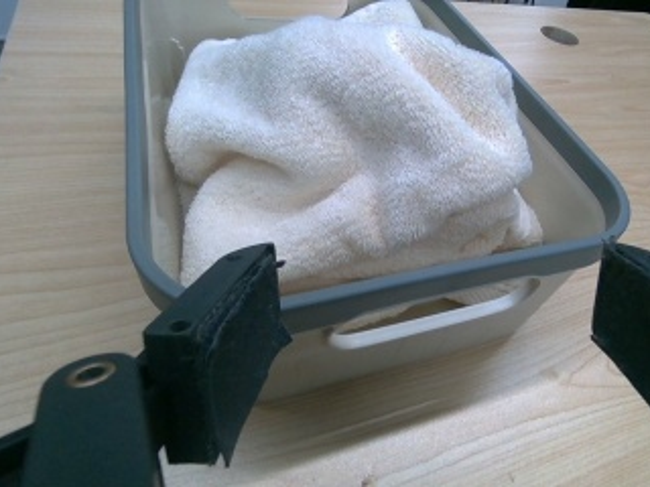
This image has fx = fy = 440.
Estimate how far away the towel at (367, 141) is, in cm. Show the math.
True span ≈ 15.1 cm
Edge pixels: (180, 178), (516, 112)
Span in pixels = √((516 - 180)² + (178 - 112)²) = 342 px
Distance = focal length · true span / span in pixels = 440 · 15.1 / 342 = 19.4 cm
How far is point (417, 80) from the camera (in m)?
0.173
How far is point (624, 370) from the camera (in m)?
0.088
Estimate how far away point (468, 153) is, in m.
0.166
